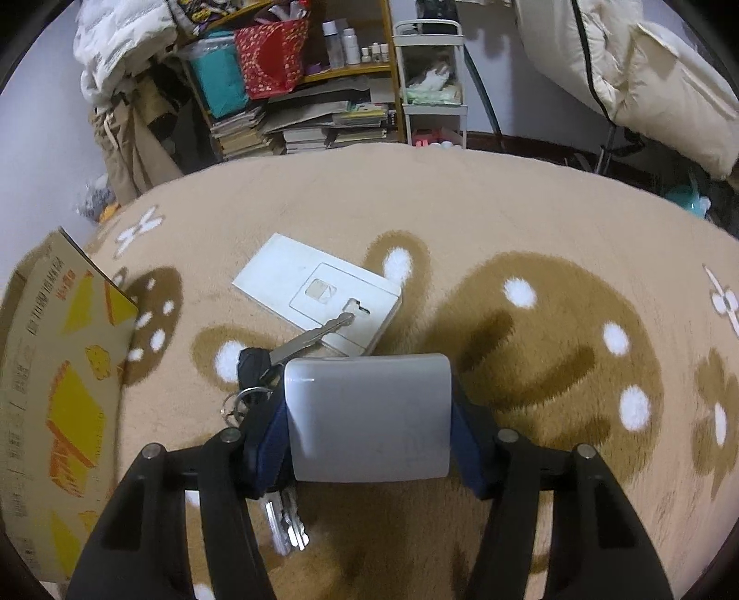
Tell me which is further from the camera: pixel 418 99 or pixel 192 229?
pixel 418 99

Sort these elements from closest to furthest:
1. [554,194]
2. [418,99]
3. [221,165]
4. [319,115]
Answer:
[554,194] < [221,165] < [418,99] < [319,115]

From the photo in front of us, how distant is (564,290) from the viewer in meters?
0.148

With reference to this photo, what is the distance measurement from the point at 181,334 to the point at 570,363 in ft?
0.812

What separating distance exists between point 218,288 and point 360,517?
174 millimetres

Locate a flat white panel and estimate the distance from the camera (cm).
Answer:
(295, 273), 17.0 cm

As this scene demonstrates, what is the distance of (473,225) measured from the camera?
0.189 meters

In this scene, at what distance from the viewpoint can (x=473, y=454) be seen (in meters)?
0.070

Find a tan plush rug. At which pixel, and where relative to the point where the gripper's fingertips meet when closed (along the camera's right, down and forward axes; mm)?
[530,221], offset (123, -101, 56)

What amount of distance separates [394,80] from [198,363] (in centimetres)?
86.6

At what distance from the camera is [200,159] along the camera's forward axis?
36.60 inches

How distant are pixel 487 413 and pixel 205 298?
0.634ft

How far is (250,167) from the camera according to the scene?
0.300 metres

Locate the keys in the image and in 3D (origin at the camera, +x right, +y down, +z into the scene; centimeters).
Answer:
(287,521), at (-4.0, 10.5, 10.6)

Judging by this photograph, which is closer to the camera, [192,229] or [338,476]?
[338,476]

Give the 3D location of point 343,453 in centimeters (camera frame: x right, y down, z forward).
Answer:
(-0.9, 5.3, 9.4)

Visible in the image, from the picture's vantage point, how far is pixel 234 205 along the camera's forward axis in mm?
250

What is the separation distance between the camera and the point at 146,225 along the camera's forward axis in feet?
0.897

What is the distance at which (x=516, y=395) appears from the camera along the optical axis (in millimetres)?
123

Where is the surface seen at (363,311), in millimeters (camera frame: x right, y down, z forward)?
(-3, 2, 150)
